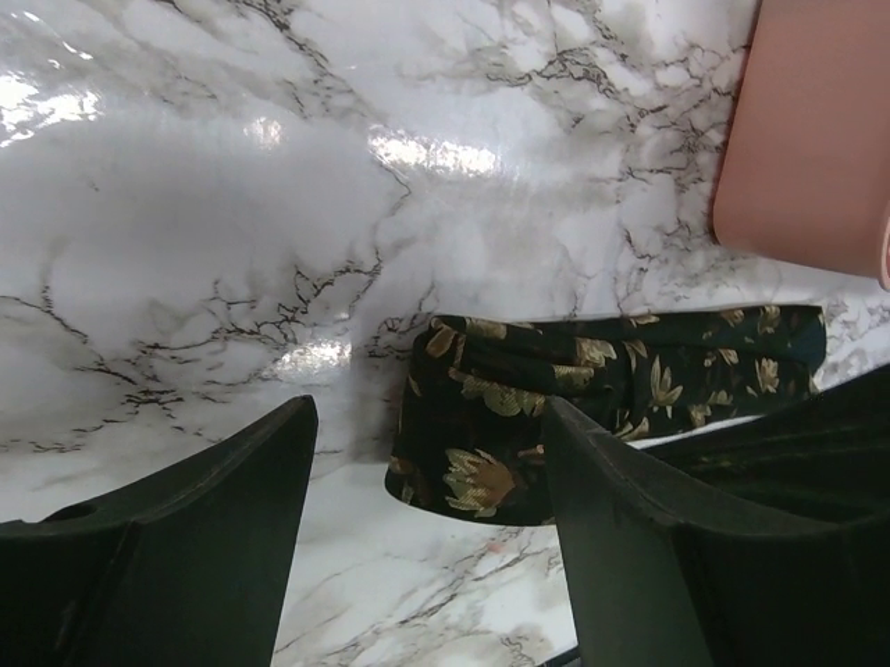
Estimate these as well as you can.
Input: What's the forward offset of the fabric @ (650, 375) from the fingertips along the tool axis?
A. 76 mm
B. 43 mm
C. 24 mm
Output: A
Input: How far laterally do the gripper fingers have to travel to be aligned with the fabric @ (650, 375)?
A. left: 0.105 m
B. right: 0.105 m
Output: B
